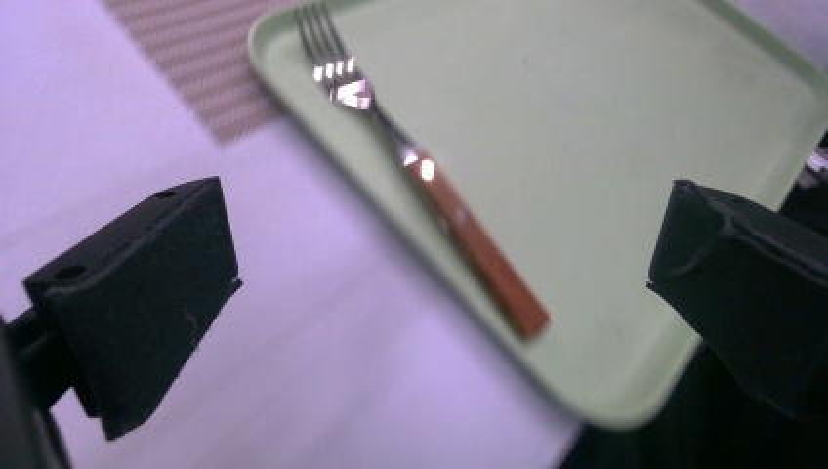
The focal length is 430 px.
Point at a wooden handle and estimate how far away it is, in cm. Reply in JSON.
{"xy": [528, 317], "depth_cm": 18.8}
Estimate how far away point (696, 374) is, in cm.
20.1
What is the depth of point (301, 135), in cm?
21.2
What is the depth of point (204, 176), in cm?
18.8
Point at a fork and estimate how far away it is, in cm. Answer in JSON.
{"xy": [346, 85], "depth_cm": 23.1}
